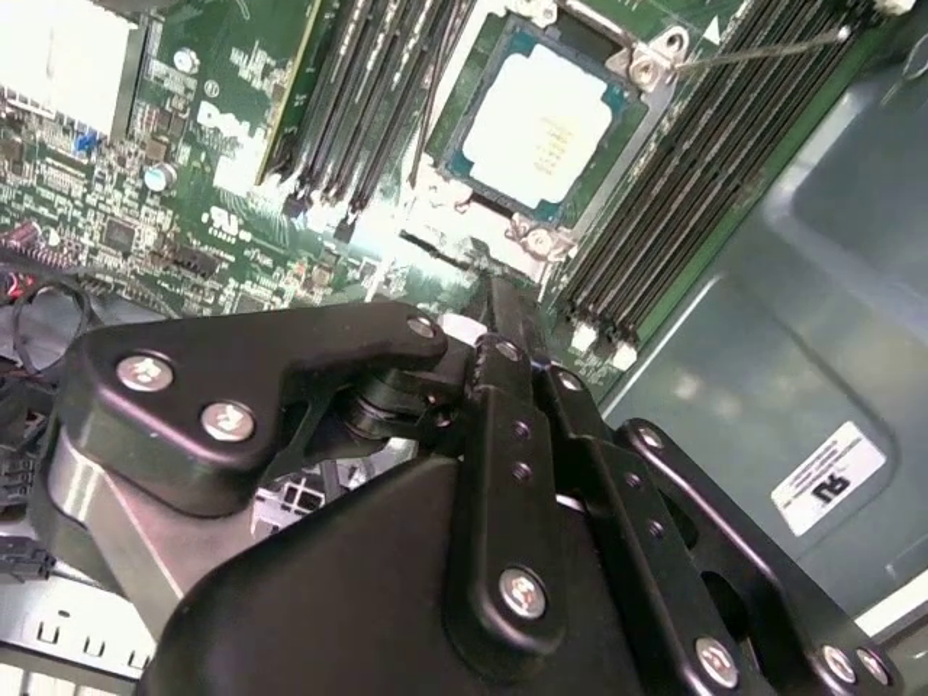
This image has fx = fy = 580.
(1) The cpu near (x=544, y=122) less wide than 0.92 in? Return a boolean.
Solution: False
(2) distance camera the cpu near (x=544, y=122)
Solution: It's about 0.203 m away.
